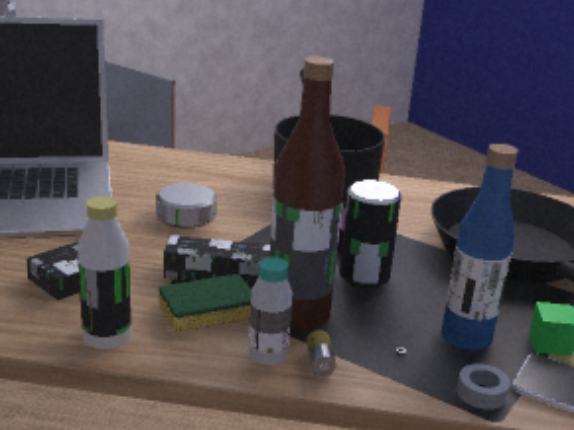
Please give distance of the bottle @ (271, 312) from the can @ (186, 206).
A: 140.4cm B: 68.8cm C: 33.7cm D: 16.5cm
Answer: C
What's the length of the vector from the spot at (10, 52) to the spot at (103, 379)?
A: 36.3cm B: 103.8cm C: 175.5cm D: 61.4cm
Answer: D
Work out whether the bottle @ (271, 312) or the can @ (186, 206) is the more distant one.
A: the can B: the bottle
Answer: A
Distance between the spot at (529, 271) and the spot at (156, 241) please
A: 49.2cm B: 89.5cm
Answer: A
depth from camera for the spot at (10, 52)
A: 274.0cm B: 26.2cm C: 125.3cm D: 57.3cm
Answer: C
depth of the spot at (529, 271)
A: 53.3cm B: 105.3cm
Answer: B
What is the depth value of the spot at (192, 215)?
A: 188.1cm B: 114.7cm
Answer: B
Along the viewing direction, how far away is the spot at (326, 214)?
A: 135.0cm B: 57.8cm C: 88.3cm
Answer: C
